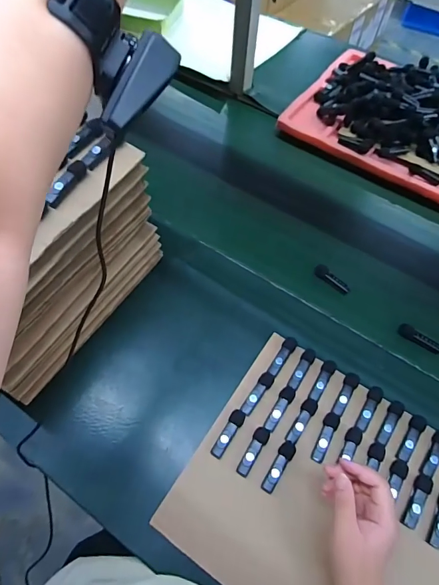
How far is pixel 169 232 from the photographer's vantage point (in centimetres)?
65.3

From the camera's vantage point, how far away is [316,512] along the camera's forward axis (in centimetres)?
44.6

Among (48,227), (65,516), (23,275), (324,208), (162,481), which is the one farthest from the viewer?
(324,208)

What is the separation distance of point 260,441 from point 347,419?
0.12 metres

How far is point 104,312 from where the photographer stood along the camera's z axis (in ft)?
1.82

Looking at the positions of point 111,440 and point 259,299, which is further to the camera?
point 259,299

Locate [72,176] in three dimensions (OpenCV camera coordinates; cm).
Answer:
(-17.4, -13.8, 44.6)

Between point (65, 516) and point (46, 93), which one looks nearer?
point (46, 93)

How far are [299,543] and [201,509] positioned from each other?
0.391 feet

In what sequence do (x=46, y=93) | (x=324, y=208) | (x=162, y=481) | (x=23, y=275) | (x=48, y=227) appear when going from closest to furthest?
1. (x=46, y=93)
2. (x=23, y=275)
3. (x=48, y=227)
4. (x=162, y=481)
5. (x=324, y=208)

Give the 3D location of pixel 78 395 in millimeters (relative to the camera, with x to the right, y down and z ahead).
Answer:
(-195, 142, 520)

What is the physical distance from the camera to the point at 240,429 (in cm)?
49.2

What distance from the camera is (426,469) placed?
1.550 ft

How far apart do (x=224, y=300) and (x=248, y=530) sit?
0.32 m

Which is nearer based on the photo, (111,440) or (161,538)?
(161,538)

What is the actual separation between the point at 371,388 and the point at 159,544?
13.12 inches

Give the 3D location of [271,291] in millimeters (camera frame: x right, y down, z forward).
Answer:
(86, -2, 625)

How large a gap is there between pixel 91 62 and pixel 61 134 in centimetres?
4.9

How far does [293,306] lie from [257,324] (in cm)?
6.8

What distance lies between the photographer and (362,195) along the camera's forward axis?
84.2 cm

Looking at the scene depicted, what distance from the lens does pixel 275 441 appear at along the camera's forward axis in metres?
0.49

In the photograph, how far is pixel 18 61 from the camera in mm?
196

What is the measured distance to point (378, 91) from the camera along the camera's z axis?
2.636ft
